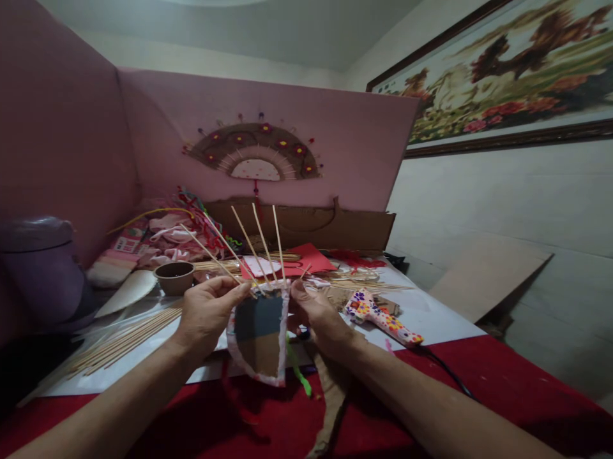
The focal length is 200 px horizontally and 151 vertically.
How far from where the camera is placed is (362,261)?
631 mm

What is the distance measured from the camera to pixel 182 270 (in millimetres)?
371

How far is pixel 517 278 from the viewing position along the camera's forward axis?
1256 millimetres

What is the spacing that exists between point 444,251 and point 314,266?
4.474 ft

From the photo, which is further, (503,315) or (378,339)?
(503,315)

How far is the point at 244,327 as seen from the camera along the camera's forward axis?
24.1 cm

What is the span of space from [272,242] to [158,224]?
0.338 m

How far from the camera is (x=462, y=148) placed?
1383 mm

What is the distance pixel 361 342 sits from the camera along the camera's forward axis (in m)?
0.239

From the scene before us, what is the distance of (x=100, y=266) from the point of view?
32.4 centimetres

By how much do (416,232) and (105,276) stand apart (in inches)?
71.84

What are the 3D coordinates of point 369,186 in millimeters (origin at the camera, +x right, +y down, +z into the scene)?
(192, -182, 679)

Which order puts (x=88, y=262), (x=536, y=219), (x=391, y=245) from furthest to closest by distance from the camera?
(x=391, y=245), (x=536, y=219), (x=88, y=262)

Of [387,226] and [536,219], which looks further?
[536,219]

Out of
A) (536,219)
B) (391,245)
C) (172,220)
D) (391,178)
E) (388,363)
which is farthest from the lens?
(391,245)

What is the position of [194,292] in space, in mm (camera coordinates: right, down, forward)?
(-132, 99, 214)

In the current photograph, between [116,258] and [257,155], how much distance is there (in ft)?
1.556

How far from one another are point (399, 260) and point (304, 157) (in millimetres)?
1538

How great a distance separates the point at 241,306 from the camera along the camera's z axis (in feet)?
0.832

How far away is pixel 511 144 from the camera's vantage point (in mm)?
1232

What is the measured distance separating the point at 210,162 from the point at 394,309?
62.6 cm

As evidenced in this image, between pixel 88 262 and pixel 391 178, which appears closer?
pixel 88 262

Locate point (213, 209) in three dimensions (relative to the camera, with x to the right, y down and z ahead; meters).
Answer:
(-0.289, -0.082, 0.580)
